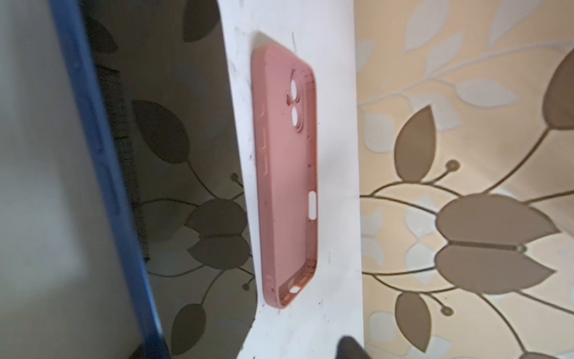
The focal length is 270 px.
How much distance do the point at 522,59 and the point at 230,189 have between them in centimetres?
45.3

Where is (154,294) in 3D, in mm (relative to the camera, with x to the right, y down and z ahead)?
(-44, 36, 81)

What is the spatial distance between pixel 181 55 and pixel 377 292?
0.54m

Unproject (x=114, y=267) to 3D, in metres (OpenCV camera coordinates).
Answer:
(-0.055, 0.026, 0.077)

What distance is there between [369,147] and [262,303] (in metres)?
0.38

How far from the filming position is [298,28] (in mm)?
220

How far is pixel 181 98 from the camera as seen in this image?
93 mm

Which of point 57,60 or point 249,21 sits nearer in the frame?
point 57,60

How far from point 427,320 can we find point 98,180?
572 millimetres

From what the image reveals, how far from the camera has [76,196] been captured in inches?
2.67

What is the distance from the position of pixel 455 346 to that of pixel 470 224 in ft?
0.69

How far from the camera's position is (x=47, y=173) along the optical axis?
6.2cm

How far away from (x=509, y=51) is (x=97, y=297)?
512 millimetres

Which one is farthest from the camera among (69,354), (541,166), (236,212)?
(541,166)

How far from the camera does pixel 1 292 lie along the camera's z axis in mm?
52

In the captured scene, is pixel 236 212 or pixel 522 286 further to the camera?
pixel 522 286

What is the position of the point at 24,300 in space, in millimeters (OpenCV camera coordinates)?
(-65, 28, 56)

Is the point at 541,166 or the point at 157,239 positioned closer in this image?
the point at 157,239

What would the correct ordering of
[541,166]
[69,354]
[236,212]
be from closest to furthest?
[69,354]
[236,212]
[541,166]

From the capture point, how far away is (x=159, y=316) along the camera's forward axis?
3.22 inches

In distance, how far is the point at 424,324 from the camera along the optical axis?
1.644ft

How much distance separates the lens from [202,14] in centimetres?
10.2

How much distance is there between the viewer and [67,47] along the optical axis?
0.06 m
